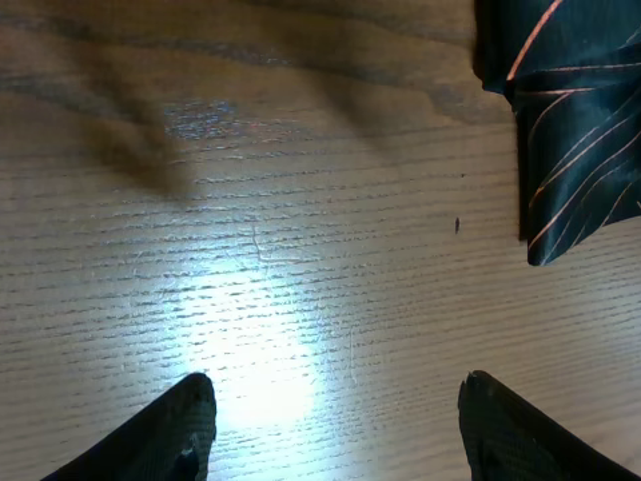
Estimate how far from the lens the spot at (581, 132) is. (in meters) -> 0.153 meters.
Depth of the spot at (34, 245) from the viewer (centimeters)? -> Roughly 12.2 centimeters from the viewpoint.
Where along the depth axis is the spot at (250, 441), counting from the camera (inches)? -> Looks like 6.7 inches.
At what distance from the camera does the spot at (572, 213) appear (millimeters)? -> That's 165 millimeters.
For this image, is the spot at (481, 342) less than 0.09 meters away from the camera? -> No.
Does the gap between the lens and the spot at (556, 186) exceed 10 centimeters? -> Yes.
